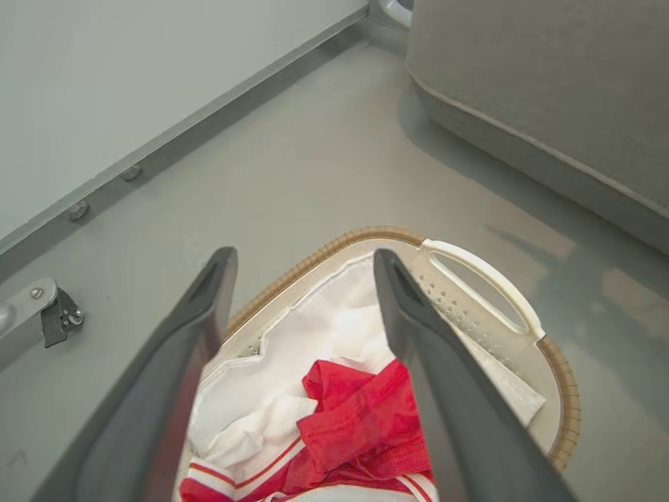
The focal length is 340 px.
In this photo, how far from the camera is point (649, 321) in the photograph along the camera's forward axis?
1.395 feet

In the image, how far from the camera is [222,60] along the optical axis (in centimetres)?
49.9

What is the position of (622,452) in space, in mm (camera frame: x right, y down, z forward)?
(294, 207, 367)

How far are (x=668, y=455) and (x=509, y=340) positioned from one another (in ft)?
0.810

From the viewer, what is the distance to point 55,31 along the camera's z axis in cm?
32.6

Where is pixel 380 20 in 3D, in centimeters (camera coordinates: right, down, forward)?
(9.1, -44.6, 64.5)

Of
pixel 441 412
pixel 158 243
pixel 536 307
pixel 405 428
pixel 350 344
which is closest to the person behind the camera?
pixel 441 412

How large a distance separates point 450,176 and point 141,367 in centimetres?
53.4

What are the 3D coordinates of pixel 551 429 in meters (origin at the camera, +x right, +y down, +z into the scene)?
(0.157, 0.130, 0.261)

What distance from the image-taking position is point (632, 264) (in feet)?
1.506

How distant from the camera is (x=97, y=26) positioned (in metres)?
0.354

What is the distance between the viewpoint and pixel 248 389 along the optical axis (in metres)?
0.320

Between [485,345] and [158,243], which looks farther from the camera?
[158,243]

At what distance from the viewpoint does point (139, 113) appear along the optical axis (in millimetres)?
454

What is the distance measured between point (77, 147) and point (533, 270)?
631 millimetres

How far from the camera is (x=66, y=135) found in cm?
40.2

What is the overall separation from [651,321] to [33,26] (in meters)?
0.776

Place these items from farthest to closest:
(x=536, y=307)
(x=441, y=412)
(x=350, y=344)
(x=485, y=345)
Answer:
1. (x=536, y=307)
2. (x=350, y=344)
3. (x=485, y=345)
4. (x=441, y=412)

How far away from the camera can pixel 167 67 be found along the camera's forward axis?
0.444m

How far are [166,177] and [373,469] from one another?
0.530 m

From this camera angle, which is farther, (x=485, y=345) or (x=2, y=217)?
(x=2, y=217)

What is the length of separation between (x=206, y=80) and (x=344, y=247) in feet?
1.250

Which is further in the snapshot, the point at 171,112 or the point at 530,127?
the point at 171,112
